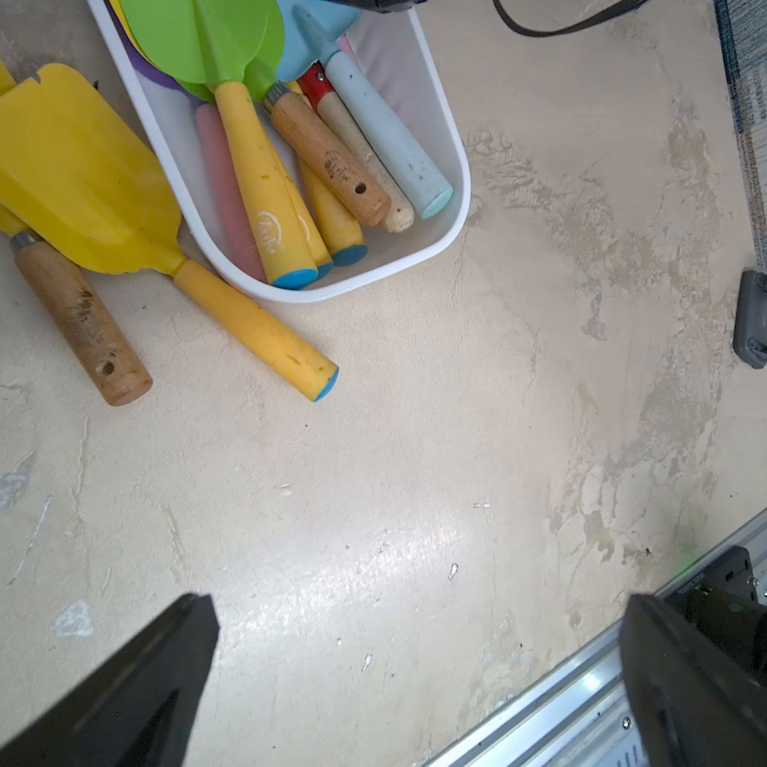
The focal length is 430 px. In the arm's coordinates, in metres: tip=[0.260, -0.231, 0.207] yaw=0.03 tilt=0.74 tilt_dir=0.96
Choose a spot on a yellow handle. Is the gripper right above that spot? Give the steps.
Yellow handle: pixel (252, 326)
Where the gripper would land: (271, 493)
Gap right in the image ≈ -0.017 m
Gap up in the image ≈ 0.091 m
Image right, in the arm's axes = (cos(yaw), sin(yaw)) = (cos(0.03), sin(0.03)) = (1.000, 0.030)
Image up, in the arm's axes = (-sin(yaw), cos(yaw)) = (-0.030, 1.000)
Move = gap right * image right + gap up * image up = -0.017 * (1.000, 0.030) + 0.091 * (-0.030, 1.000) = (-0.020, 0.090) m
Goal = tip + move = (0.260, -0.231) + (-0.020, 0.090) = (0.240, -0.141) m
Distance to move = sqrt((-0.020)^2 + 0.090^2) = 0.092 m
Lined up (within 0.02 m)? 0.092 >= 0.02, so no
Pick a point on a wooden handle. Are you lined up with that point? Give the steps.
Wooden handle: pixel (82, 326)
Where the gripper would land: (271, 493)
Gap right in the image ≈ -0.092 m
Gap up in the image ≈ 0.083 m
Image right, in the arm's axes = (cos(yaw), sin(yaw)) = (cos(0.03), sin(0.03)) = (1.000, 0.030)
Image up, in the arm's axes = (-sin(yaw), cos(yaw)) = (-0.030, 1.000)
Move = gap right * image right + gap up * image up = -0.092 * (1.000, 0.030) + 0.083 * (-0.030, 1.000) = (-0.094, 0.080) m
Goal = tip + move = (0.260, -0.231) + (-0.094, 0.080) = (0.166, -0.151) m
Distance to move = sqrt((-0.094)^2 + 0.080^2) = 0.123 m
Lined up (within 0.02 m)? 0.123 >= 0.02, so no
